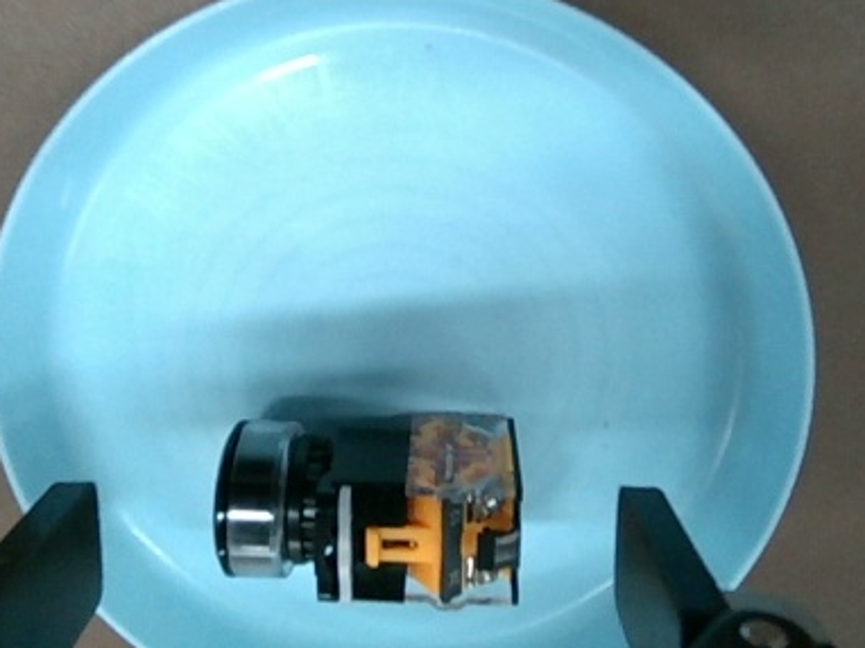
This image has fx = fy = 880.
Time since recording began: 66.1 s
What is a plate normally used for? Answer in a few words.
serving or holding food

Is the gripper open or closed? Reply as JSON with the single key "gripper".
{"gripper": "open"}

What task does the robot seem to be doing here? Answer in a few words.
picking up or placing an object

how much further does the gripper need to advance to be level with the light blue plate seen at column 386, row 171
About 3.8 centimetres.

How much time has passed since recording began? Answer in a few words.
66.1 seconds

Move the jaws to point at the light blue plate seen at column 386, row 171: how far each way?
0.4 centimetres to the right, 6.6 centimetres up.

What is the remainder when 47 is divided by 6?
The remainder is 5.

